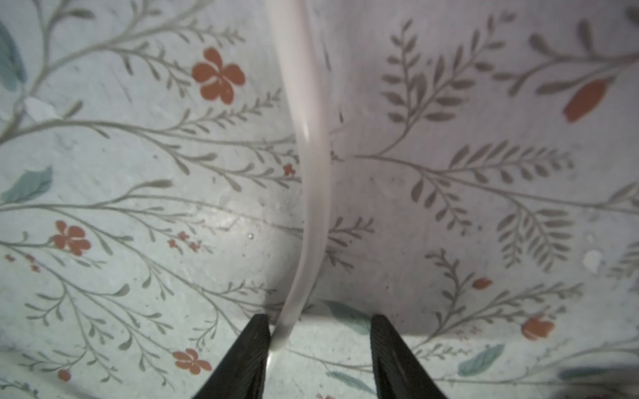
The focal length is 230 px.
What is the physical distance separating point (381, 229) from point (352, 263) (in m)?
0.017

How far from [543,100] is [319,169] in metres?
0.065

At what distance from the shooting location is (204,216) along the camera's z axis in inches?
3.34

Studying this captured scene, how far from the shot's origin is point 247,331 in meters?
0.082

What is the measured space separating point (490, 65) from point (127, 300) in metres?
0.158

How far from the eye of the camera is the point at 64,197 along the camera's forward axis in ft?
0.282

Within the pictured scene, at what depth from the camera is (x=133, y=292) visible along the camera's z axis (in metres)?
0.102

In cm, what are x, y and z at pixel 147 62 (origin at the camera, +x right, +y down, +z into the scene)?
(-5.1, -3.7, 6.7)

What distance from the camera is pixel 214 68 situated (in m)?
0.067

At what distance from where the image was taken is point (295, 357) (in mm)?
110

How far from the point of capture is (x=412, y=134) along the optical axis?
7.0 cm

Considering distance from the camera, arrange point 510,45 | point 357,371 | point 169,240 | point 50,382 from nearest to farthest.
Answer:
point 510,45 → point 169,240 → point 357,371 → point 50,382

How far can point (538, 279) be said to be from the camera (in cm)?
8.6

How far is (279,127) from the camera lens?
71 mm

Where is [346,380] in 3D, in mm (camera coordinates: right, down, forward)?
(13, 83, 114)

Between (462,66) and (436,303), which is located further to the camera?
(436,303)

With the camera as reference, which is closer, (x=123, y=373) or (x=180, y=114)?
(x=180, y=114)

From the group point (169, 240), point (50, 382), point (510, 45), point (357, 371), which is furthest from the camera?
point (50, 382)

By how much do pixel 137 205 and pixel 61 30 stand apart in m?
0.052

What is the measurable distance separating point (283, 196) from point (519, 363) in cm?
12.4

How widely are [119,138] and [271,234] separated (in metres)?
0.058

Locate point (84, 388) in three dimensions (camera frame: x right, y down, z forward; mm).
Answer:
(-135, 102, 133)

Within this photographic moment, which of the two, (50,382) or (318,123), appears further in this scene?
(50,382)
